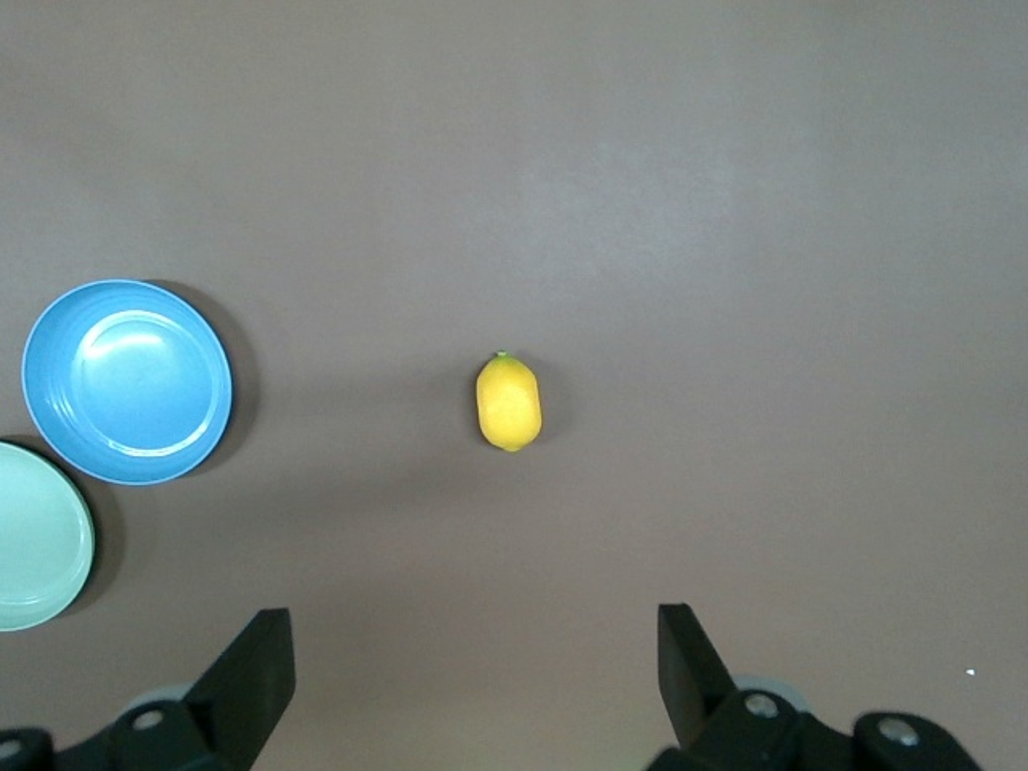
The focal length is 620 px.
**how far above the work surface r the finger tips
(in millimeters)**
~447 millimeters

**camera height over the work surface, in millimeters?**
~599 millimeters

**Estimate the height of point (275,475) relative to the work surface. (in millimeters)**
~0 millimeters

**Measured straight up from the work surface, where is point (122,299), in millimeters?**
~17 millimeters

